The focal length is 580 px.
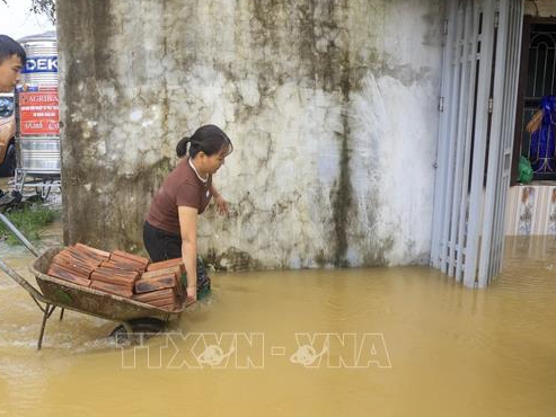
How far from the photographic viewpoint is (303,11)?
552 cm

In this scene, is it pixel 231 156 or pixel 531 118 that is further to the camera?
pixel 531 118

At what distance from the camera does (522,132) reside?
7334mm

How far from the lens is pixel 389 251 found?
239 inches

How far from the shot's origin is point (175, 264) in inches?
155

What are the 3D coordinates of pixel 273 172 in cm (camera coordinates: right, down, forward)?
(-5, -35, 571)

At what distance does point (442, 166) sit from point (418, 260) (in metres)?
1.04

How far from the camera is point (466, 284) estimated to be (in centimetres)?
548

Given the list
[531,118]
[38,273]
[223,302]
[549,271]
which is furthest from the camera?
[531,118]

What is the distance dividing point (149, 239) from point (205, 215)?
134cm

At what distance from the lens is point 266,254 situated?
583 cm

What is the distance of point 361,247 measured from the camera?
5.99 meters

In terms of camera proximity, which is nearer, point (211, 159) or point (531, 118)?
point (211, 159)

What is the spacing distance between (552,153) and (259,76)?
413cm

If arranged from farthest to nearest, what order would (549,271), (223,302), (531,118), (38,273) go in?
(531,118), (549,271), (223,302), (38,273)

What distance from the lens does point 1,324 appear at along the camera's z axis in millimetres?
4274

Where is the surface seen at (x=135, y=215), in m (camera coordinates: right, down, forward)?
(-1.37, 0.07, 5.57)

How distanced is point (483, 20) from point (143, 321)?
379 cm

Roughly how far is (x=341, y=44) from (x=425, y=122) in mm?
1170

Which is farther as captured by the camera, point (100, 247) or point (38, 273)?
point (100, 247)

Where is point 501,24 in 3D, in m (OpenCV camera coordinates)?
(1.86, -1.54, 4.92)

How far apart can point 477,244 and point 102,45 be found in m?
3.91

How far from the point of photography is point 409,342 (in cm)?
425
